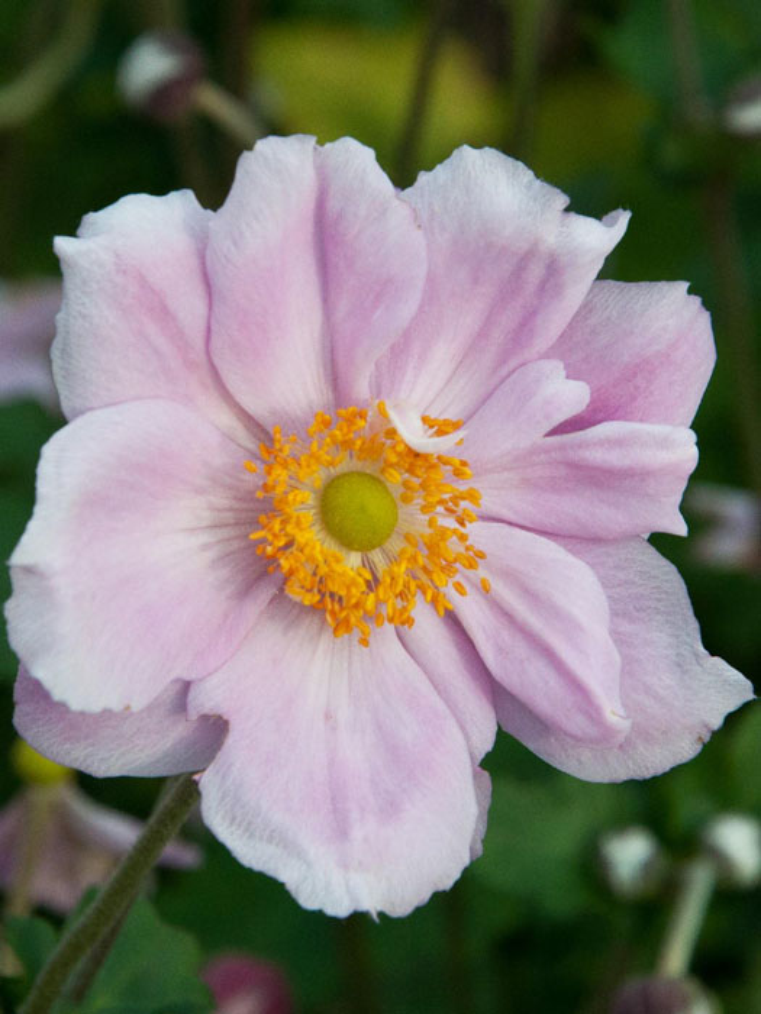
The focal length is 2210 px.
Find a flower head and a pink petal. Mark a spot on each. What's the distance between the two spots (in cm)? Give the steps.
Flower head: pixel (361, 509), depth ≈ 20.0 cm
Pink petal: pixel (338, 767), depth ≈ 19.2 cm
Offset in the image plane ≈ 2.2 cm
Depth offset = 20.0 − 19.2 = 0.8 cm
Total distance = √(offset in the image plane² + depth offset²) = √(2.2² + 0.8²) = 2.3 cm
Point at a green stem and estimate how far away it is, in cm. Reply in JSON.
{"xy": [112, 894], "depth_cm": 18.9}
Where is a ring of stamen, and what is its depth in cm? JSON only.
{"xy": [389, 528], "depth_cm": 20.1}
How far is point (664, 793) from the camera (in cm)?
26.7
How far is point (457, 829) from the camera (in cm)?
19.0
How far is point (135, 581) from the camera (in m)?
0.186
